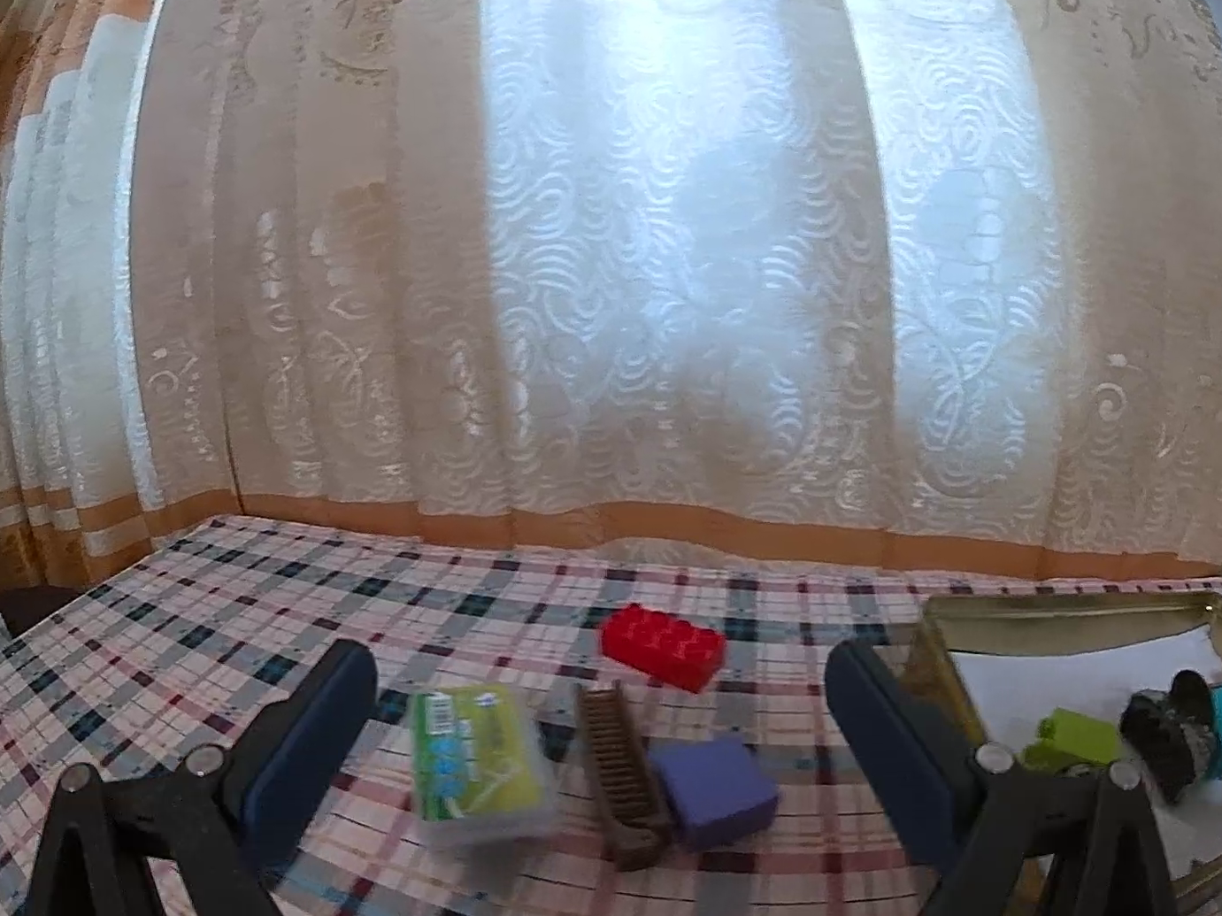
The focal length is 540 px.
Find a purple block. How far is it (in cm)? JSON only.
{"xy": [714, 792], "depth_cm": 17.5}
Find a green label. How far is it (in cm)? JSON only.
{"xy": [482, 765], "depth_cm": 17.8}
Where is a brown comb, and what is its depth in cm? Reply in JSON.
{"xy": [619, 770], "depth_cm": 19.4}
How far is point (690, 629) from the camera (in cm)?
27.9
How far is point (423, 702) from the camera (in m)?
0.209
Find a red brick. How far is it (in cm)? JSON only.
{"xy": [664, 659], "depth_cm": 26.6}
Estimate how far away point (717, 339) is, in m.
0.352
